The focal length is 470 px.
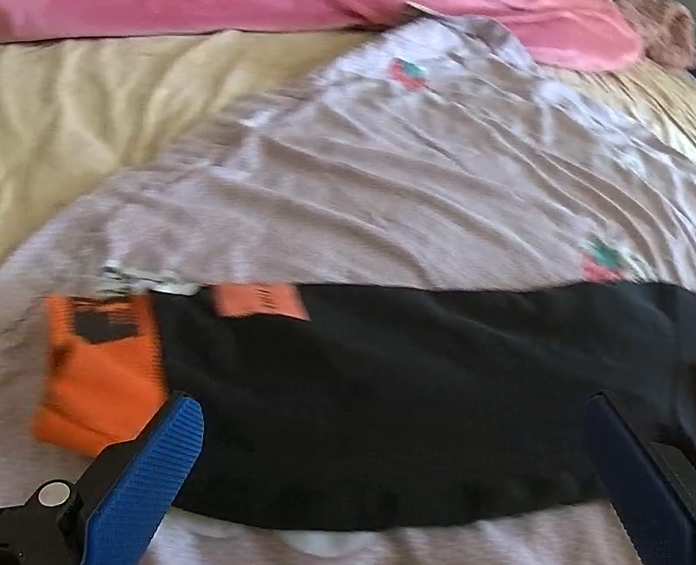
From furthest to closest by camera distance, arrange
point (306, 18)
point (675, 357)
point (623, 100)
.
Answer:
point (623, 100) → point (306, 18) → point (675, 357)

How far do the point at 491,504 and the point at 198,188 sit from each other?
0.811 ft

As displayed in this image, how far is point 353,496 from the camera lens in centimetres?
17.4

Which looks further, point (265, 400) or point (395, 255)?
point (395, 255)

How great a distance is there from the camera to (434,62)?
551mm

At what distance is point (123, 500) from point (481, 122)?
0.443 metres

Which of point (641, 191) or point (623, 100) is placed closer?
point (641, 191)

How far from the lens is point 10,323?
19.8cm

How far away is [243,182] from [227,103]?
0.132m

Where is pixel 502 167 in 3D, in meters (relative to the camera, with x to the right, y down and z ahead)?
(0.134, -0.101, 0.386)

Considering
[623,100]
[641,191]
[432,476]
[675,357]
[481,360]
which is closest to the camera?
[432,476]

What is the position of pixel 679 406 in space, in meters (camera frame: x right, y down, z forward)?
(0.203, 0.079, 0.231)

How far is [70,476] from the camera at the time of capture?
15.8 centimetres

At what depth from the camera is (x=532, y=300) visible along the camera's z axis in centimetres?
27.1

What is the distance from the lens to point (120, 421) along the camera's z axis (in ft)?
0.524

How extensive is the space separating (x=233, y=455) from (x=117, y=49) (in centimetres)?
47.3

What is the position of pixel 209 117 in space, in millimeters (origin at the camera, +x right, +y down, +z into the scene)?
(-117, -136, 363)

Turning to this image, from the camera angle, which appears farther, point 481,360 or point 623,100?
point 623,100

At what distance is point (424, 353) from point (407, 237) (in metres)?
0.090

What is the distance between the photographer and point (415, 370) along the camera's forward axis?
0.221 m

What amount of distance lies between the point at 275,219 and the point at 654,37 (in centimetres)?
164.1

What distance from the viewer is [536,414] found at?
0.705 feet

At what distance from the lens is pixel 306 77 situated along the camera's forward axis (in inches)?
17.26
